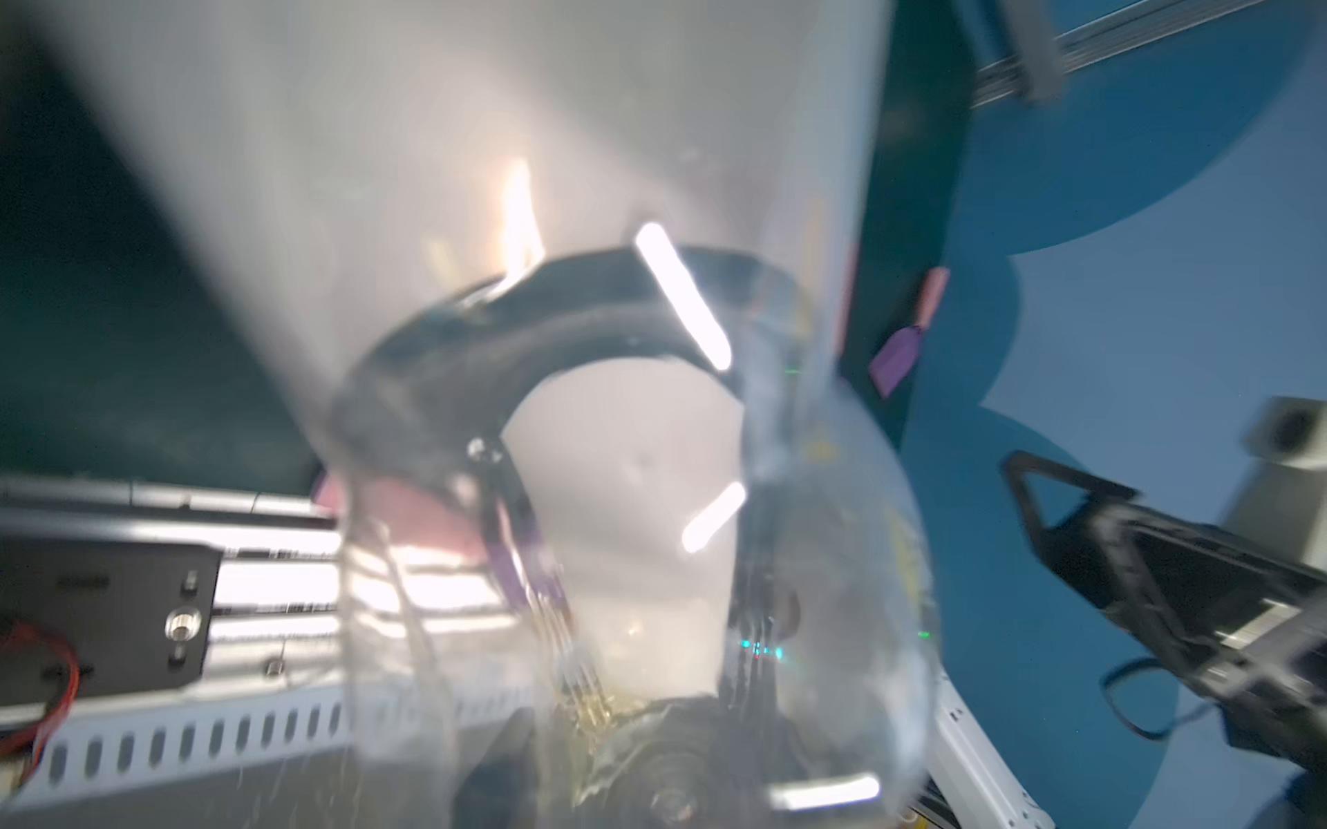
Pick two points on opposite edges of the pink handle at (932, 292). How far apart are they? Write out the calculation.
True size ≈ 9.4 cm
Opposite edges: (921, 329), (940, 267)
Size in the image = sqrt((940 - 921)^2 + (329 - 267)^2) = 65 px
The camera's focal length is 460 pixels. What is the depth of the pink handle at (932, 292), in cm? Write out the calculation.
Distance = focal length * true size / size in the image = 460 * 9.4 / 65 = 66.5 cm
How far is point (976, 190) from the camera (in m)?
0.717
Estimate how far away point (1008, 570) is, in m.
0.641
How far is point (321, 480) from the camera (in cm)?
26.6
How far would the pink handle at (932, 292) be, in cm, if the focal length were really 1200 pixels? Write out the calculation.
Distance = focal length * true size / size in the image = 1200 * 9.4 / 65 = 173.5 cm
